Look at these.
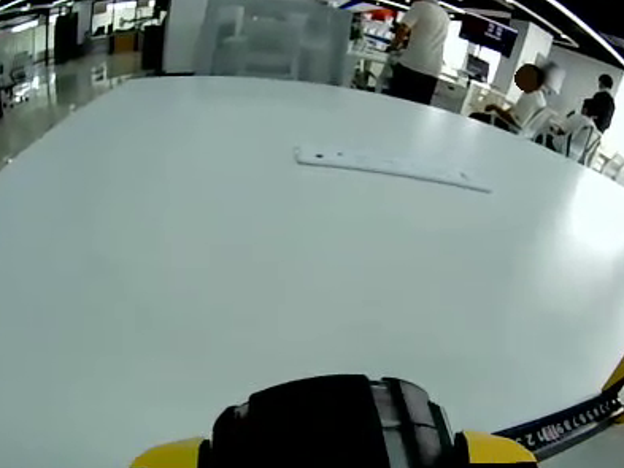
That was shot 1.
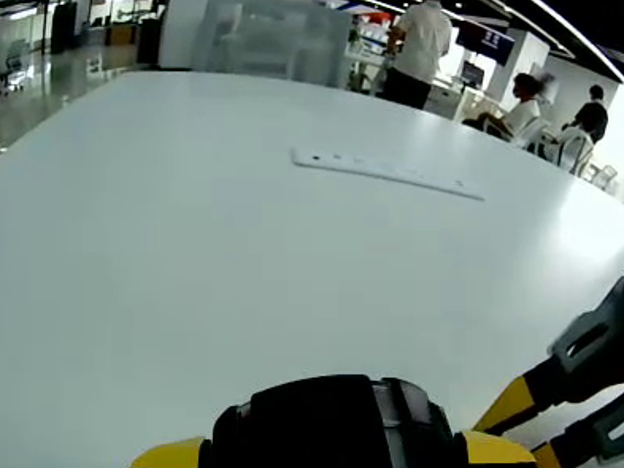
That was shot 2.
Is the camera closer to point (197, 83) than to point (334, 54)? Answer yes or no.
Yes.
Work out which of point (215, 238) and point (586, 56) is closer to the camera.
Point (215, 238).
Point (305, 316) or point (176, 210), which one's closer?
Point (305, 316).
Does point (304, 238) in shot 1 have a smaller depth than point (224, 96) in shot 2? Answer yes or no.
Yes.
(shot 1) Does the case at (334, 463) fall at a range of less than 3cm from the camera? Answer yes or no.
No.
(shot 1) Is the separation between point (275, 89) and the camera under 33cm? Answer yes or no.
No.
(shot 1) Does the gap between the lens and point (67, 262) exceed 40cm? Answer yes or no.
No.
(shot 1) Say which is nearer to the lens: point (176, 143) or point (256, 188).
Point (256, 188).
